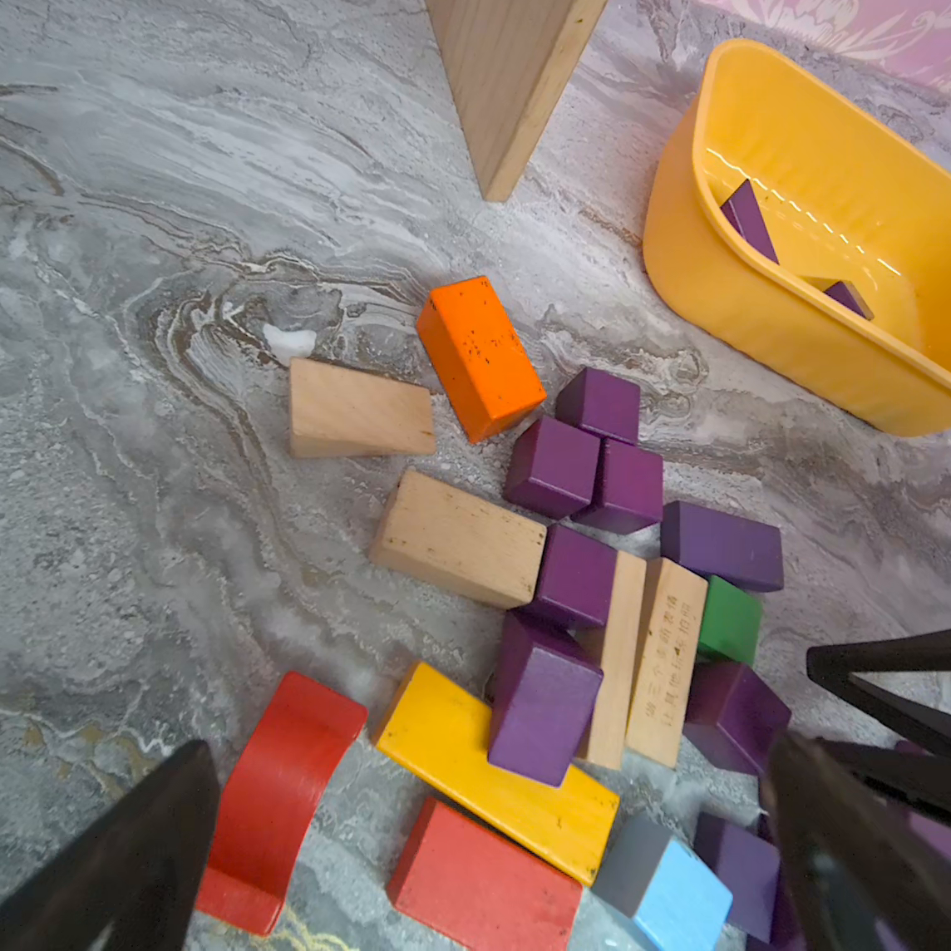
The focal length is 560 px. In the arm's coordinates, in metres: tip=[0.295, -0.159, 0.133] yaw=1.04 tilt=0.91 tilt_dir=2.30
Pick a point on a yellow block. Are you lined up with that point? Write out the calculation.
Yellow block: pixel (431, 734)
Going straight down, the gripper lands at: (373, 723)
Error right in the picture ≈ 0.019 m
Error up in the picture ≈ -0.003 m
Picture right, in the arm's axes = (cos(yaw), sin(yaw)) = (cos(1.04), sin(1.04)) = (0.506, 0.862)
Picture up, in the arm's axes = (-sin(yaw), cos(yaw)) = (-0.862, 0.506)
Move = error right × picture right + error up × picture up = 0.019 × (0.506, 0.862) + (-0.003) × (-0.862, 0.506) = (0.012, 0.015) m
Target = tip + move = (0.295, -0.159) + (0.012, 0.015) = (0.307, -0.144) m
Length of the move = √(0.012² + 0.015²) = 0.019 m
Lined up (within 0.02 m)? 0.019 < 0.02, so yes
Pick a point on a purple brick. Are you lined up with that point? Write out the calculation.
Purple brick: pixel (713, 544)
Going straight down, the gripper lands at: (373, 723)
Error right in the picture ≈ 0.153 m
Error up in the picture ≈ 0.069 m
Picture right, in the arm's axes = (cos(yaw), sin(yaw)) = (cos(1.04), sin(1.04)) = (0.506, 0.862)
Picture up, in the arm's axes = (-sin(yaw), cos(yaw)) = (-0.862, 0.506)
Move = error right × picture right + error up × picture up = 0.153 × (0.506, 0.862) + 0.069 × (-0.862, 0.506) = (0.018, 0.167) m
Target = tip + move = (0.295, -0.159) + (0.018, 0.167) = (0.313, 0.008) m
Length of the move = √(0.018² + 0.167²) = 0.168 m
Lined up (within 0.02 m)? 0.168 ≥ 0.02, so no
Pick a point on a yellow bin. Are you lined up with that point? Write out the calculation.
Yellow bin: pixel (874, 218)
Going straight down, the gripper lands at: (373, 723)
Error right in the picture ≈ 0.318 m
Error up in the picture ≈ 0.290 m
Picture right, in the arm's axes = (cos(yaw), sin(yaw)) = (cos(1.04), sin(1.04)) = (0.506, 0.862)
Picture up, in the arm's axes = (-sin(yaw), cos(yaw)) = (-0.862, 0.506)
Move = error right × picture right + error up × picture up = 0.318 × (0.506, 0.862) + 0.290 × (-0.862, 0.506) = (-0.089, 0.421) m
Target = tip + move = (0.295, -0.159) + (-0.089, 0.421) = (0.206, 0.262) m
Length of the move = √((-0.089)² + 0.421²) = 0.430 m
Lined up (within 0.02 m)? 0.430 ≥ 0.02, so no
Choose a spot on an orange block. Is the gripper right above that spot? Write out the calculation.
Orange block: pixel (464, 325)
Going straight down, the gripper lands at: (373, 723)
Error right in the picture ≈ 0.024 m
Error up in the picture ≈ 0.144 m
Picture right, in the arm's axes = (cos(yaw), sin(yaw)) = (cos(1.04), sin(1.04)) = (0.506, 0.862)
Picture up, in the arm's axes = (-sin(yaw), cos(yaw)) = (-0.862, 0.506)
Move = error right × picture right + error up × picture up = 0.024 × (0.506, 0.862) + 0.144 × (-0.862, 0.506) = (-0.112, 0.094) m
Target = tip + move = (0.295, -0.159) + (-0.112, 0.094) = (0.183, -0.065) m
Length of the move = √((-0.112)² + 0.094²) = 0.146 m
Lined up (within 0.02 m)? 0.146 ≥ 0.02, so no
